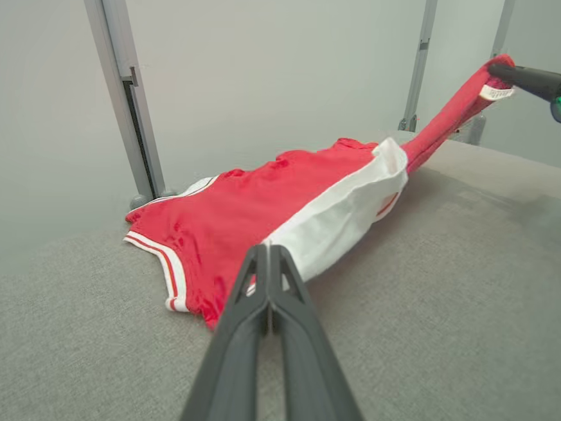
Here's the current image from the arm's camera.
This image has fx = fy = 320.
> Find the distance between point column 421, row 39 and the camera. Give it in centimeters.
Around 112.3 cm.
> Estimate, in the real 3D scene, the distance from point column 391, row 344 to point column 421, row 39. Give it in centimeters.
It's about 121.0 cm.
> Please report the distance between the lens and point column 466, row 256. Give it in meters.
Close to 0.304 m.
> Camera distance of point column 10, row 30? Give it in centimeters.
Estimated at 48.5 cm.
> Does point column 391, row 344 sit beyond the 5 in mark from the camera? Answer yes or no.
yes
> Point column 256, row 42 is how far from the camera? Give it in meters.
0.746 m from the camera.
